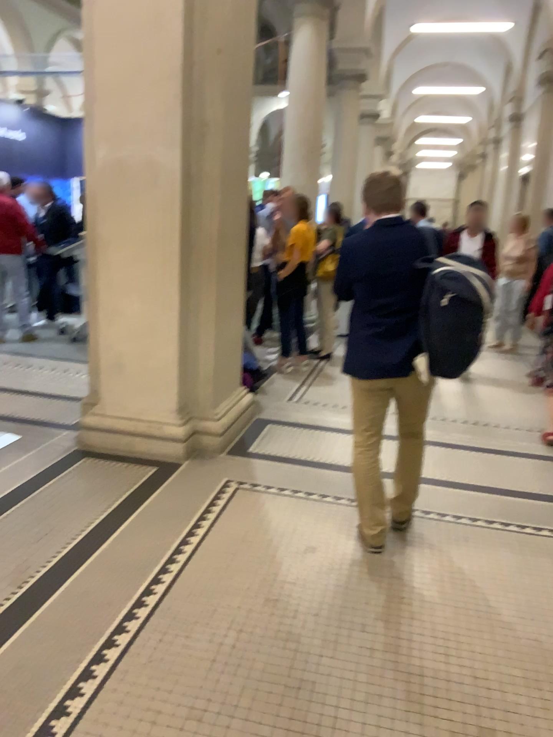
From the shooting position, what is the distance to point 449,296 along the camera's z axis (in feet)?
7.98

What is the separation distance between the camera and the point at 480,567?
9.22 feet

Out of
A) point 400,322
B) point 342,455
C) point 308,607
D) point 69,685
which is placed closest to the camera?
point 69,685

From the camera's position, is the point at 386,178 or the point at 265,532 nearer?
the point at 386,178

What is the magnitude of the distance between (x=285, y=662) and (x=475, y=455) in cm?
245

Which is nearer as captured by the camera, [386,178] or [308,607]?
[308,607]

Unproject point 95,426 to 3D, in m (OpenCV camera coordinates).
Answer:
(-1.15, 0.38, 3.91)

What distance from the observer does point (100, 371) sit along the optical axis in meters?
3.91

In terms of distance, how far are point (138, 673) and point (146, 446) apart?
1.88 m

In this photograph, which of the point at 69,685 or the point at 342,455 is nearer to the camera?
the point at 69,685

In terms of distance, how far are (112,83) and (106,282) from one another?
1.13 meters

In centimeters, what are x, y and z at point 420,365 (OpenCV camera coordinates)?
(61, 0, 263)

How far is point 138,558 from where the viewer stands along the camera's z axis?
271 centimetres

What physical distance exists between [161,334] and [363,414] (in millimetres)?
1531

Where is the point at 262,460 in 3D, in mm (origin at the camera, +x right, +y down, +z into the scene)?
(-98, 590, 3871)

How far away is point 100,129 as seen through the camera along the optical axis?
3572 mm

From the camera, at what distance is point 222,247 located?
12.6 ft

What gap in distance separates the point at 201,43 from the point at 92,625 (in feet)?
9.97

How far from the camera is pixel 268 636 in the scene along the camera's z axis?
2264 millimetres

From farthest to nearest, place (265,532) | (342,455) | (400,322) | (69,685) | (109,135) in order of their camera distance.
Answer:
1. (342,455)
2. (109,135)
3. (265,532)
4. (400,322)
5. (69,685)

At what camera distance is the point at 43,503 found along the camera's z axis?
316 centimetres

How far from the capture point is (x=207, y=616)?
7.72 feet

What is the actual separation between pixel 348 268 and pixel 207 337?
143 centimetres
